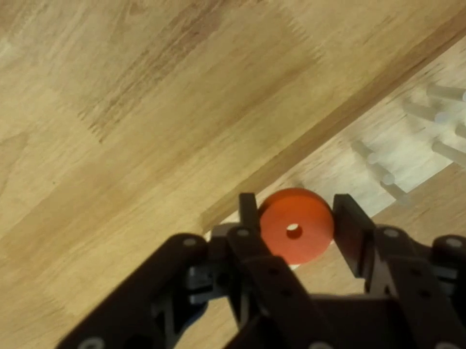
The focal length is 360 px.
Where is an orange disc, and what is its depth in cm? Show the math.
Pixel: (294, 211)
Edge pixels: (293, 188), (301, 263)
Size in pixels = √((301 - 293)² + (263 - 188)²) = 75 px
True size ≈ 3.5 cm
Distance from the camera = focal length × true size / size in pixels = 360 × 3.5 / 75 = 16.8 cm
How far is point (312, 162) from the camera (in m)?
0.206
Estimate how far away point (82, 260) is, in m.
0.251
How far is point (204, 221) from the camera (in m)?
0.235
